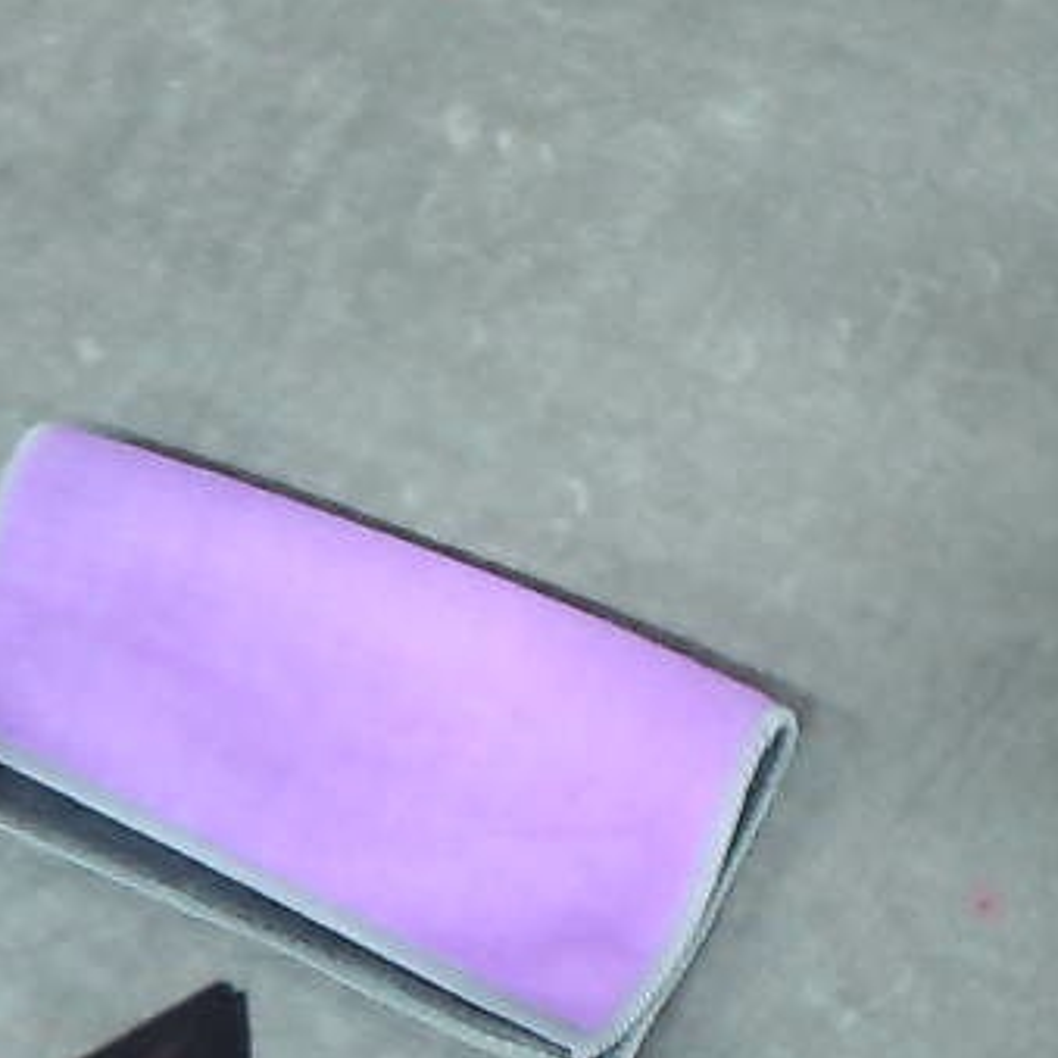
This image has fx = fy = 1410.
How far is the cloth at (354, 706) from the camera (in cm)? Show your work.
Real size ≈ 11.7 cm
Endpoints: (243, 935), (432, 548)
Size in the image = √((432 - 243)² + (935 - 548)²) = 431 px
Distance = focal length × real size / size in the image = 1410 × 11.7 / 431 = 38.3 cm
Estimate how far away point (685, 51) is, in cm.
43.4
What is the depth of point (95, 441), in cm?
42.1
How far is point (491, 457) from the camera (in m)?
0.41
